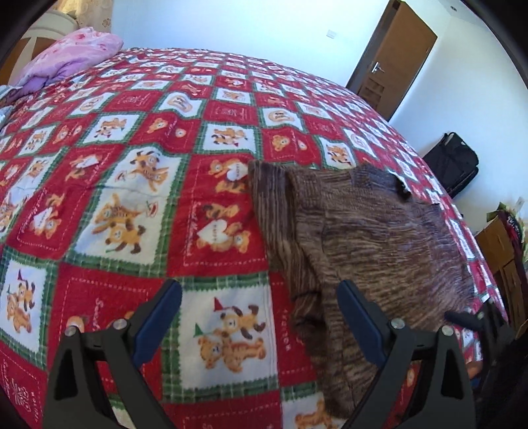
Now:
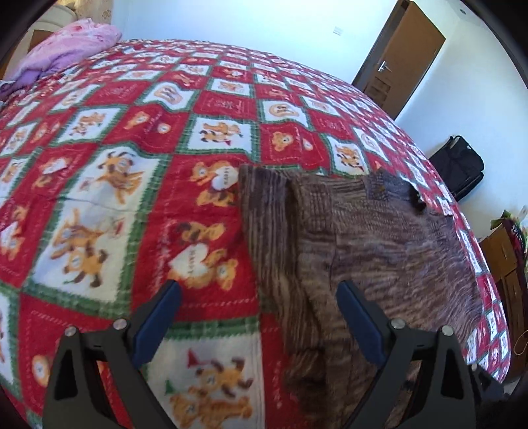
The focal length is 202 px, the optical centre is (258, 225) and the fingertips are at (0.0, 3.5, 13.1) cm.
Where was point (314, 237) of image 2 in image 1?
[308, 211]
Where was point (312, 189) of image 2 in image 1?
[305, 178]
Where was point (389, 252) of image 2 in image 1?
[372, 227]
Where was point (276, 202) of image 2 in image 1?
[278, 188]
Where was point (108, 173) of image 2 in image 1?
[140, 167]
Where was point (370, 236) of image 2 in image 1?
[353, 213]
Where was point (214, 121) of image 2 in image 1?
[222, 127]
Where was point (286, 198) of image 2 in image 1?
[285, 185]
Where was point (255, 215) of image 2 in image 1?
[262, 196]
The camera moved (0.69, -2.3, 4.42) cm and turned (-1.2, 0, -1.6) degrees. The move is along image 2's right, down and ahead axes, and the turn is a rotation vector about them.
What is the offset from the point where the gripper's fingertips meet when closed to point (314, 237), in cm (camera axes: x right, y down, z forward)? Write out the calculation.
In image 1: (308, 211)
Lens distortion: small
With the camera's turn undone = (308, 211) rotated by (1.2, 0, 1.6) degrees = (309, 208)
Disparity in y = 208 - 237 = -29 px
Pixels from centre = 208 - 225 = -17 px
Depth = (focal length × move down - pixels from centre × move ahead) / disparity = (202 × (-2.3) - (-17) × 4.42) / (-29) = (-464.6 - (-75.14)) / (-29) = -389.46 / (-29) = 13.4 cm
Right of the camera ≈ 3.9 cm
Down from the camera ≈ 0.8 cm
From the fingertips = (right, down, depth) - fingertips = (3.9, 0.8, 13.4) - (0.0, 3.5, 13.1) = (3.9, -2.7, 0.3) cm
Between the fingers? no
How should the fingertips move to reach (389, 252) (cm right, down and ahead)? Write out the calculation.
In image 1: (372, 227)
Lens distortion: too large to triangulate
Depth by eye ≈ 16.4 cm
Right of the camera ≈ 12.7 cm
Down from the camera ≈ 2.6 cm
From the fingertips = (right, down, depth) - fingertips = (12.7, 2.6, 16.4) - (0.0, 3.5, 13.1) = (12.7, -0.9, 3.3) cm
Between the fingers? no
